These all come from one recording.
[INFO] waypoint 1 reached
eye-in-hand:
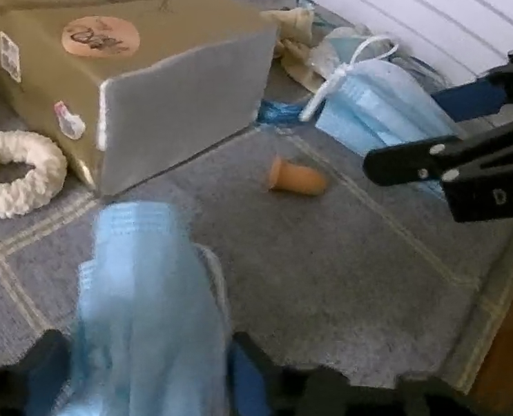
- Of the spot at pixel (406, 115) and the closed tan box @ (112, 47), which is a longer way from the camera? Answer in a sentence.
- Comparing the spot at pixel (406, 115) with the closed tan box @ (112, 47), the object at greater depth is the spot at pixel (406, 115).
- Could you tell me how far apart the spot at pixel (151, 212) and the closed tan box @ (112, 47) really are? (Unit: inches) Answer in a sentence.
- The distance of the spot at pixel (151, 212) from the closed tan box @ (112, 47) is about 2.7 inches.
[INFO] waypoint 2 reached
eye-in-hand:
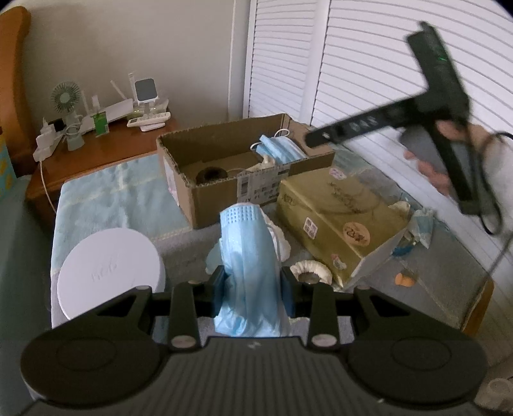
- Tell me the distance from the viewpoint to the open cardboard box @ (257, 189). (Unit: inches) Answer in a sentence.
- From the viewpoint of this photo, the open cardboard box @ (257, 189) is 11.5 inches away.
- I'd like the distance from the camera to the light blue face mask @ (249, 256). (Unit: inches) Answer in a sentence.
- From the viewpoint of this photo, the light blue face mask @ (249, 256) is 5.3 inches away.
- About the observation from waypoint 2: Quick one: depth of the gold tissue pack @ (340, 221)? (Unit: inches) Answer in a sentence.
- The gold tissue pack @ (340, 221) has a depth from the camera of 8.9 inches.
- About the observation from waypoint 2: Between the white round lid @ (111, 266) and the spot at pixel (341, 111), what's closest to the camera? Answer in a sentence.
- Of the white round lid @ (111, 266) and the spot at pixel (341, 111), the camera is closer to the white round lid @ (111, 266).
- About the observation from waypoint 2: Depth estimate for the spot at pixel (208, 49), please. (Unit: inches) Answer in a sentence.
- The distance from the camera to the spot at pixel (208, 49) is 30.0 inches.
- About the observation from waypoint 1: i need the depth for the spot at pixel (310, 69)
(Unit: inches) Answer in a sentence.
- In camera coordinates, the spot at pixel (310, 69) has a depth of 11.2 inches.
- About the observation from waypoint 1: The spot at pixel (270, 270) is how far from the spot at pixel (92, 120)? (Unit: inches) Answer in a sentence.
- The real-world distance between the spot at pixel (92, 120) and the spot at pixel (270, 270) is approximately 3.5 inches.
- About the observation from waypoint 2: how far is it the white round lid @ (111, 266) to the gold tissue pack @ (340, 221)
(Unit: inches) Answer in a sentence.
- The direct distance between the white round lid @ (111, 266) and the gold tissue pack @ (340, 221) works out to 8.3 inches.
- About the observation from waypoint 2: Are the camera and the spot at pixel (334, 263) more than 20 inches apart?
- no
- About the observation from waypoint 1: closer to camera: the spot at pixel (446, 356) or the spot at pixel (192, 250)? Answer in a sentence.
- Of the two, the spot at pixel (446, 356) and the spot at pixel (192, 250), the one nearest the camera is the spot at pixel (192, 250).
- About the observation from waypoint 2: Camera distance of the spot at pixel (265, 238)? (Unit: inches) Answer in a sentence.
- Along the camera's viewing axis, the spot at pixel (265, 238) is 5.6 inches out.
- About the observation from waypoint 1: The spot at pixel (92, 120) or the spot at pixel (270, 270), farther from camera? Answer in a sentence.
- As for the spot at pixel (92, 120) and the spot at pixel (270, 270), the farther away is the spot at pixel (270, 270).
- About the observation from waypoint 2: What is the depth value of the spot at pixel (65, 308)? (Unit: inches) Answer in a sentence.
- The camera is separated from the spot at pixel (65, 308) by 5.1 inches.
